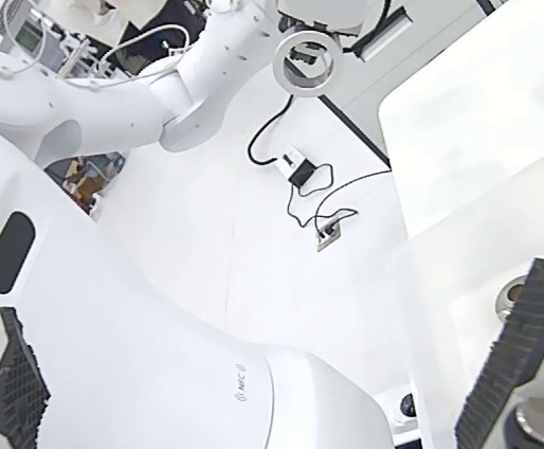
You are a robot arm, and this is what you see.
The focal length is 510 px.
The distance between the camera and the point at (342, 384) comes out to 55 cm.
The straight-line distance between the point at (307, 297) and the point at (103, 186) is 316 cm.
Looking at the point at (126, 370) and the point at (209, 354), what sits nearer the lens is the point at (126, 370).
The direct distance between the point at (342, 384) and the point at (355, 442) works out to 7 cm.
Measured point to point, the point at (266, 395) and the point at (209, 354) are 7 cm apart.
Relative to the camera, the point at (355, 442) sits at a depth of 50 cm.
